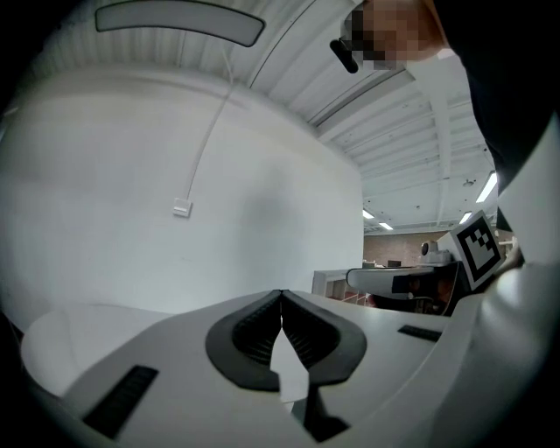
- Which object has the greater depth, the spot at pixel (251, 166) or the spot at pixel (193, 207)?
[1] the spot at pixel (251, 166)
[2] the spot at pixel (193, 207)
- 1
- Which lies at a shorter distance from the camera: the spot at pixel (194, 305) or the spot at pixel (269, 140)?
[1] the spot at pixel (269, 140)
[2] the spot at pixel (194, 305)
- 2
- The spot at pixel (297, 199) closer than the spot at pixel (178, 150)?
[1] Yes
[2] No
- 2
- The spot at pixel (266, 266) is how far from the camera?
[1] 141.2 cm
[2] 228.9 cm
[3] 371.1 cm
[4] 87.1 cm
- 4
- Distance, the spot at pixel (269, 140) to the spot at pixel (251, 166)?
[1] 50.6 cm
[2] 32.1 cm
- 2
